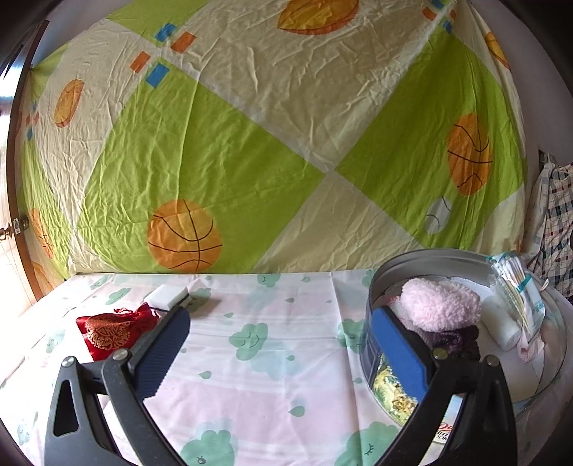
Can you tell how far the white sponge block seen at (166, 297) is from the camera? The camera is 28.6 centimeters from the white sponge block seen at (166, 297).
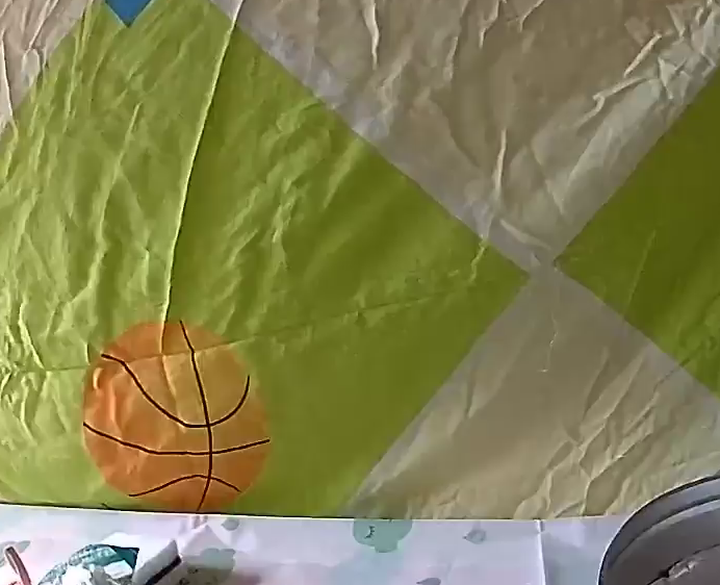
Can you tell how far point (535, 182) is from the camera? The camera is 35.9 centimeters from point (535, 182).
